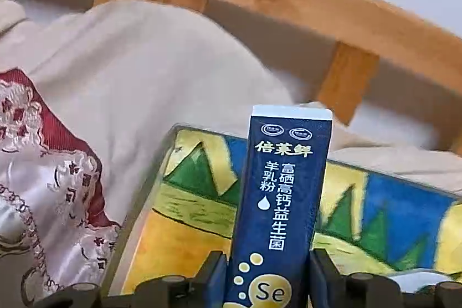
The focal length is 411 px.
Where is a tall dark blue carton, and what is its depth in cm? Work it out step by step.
Position in the image: (279, 220)
Opposite edges: (235, 224), (314, 234)
Size in pixels = √((314 - 235)² + (234 - 224)²) = 80 px
Actual size ≈ 2.8 cm
Distance = focal length × actual size / size in pixels = 411 × 2.8 / 80 = 14.4 cm
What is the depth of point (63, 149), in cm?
25.5
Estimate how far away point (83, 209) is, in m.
0.257
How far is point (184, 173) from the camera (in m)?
0.335
